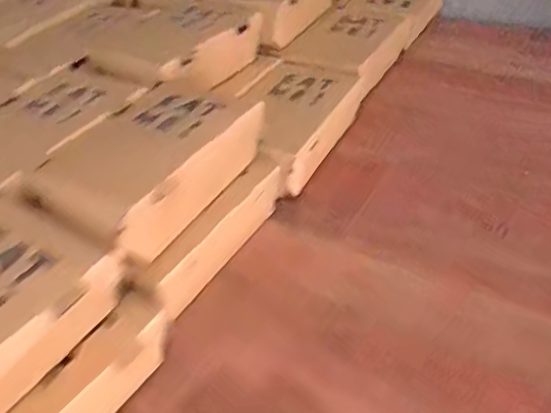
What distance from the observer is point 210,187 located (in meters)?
0.380

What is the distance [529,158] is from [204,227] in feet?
0.975

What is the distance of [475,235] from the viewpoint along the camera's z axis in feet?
1.373

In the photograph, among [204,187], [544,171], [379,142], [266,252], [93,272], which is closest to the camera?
[93,272]

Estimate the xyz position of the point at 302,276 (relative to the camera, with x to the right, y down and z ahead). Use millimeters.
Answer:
(20, 52, 404)

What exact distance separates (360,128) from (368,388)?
28.5 cm

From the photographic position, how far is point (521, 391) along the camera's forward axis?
322 mm

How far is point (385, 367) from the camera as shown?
1.115ft

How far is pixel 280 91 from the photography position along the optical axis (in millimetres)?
515

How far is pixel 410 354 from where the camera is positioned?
0.345 m

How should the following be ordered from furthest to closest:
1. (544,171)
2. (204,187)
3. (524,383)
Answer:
(544,171) > (204,187) > (524,383)

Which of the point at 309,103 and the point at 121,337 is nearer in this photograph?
the point at 121,337

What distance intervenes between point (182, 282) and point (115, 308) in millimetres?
53

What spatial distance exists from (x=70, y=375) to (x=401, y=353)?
7.73 inches

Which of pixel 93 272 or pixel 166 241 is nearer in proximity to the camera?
pixel 93 272

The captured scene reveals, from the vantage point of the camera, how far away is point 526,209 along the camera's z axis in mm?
439

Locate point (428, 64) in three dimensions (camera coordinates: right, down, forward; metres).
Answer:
(0.175, -0.162, 0.627)

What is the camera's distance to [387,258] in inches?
16.09

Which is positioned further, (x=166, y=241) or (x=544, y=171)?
(x=544, y=171)

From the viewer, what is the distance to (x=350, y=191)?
47.3cm

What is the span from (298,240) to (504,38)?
15.97 inches

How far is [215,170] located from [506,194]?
245 millimetres

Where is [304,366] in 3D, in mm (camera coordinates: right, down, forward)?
(18, 100, 343)
